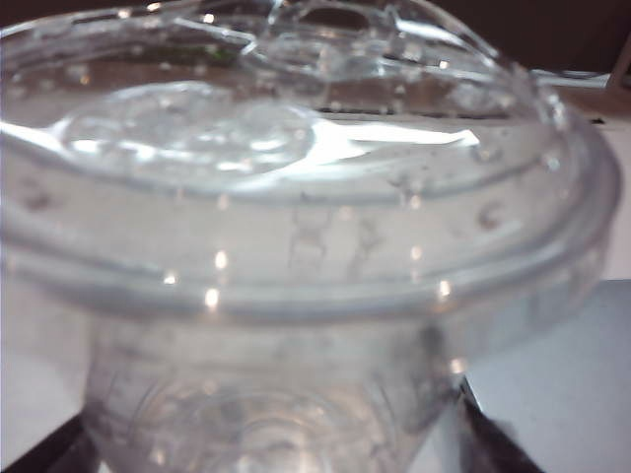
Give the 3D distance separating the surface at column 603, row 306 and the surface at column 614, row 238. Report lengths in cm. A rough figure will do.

12

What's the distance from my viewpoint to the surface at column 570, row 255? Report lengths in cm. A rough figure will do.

30

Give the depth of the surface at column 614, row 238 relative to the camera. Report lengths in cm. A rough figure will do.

32

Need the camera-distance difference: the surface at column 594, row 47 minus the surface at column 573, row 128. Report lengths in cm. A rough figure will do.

7

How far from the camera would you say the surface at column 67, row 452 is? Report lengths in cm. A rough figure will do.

8

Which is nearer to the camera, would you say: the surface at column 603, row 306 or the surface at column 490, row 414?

surface at column 490, row 414

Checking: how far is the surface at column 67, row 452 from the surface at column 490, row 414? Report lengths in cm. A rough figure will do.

14

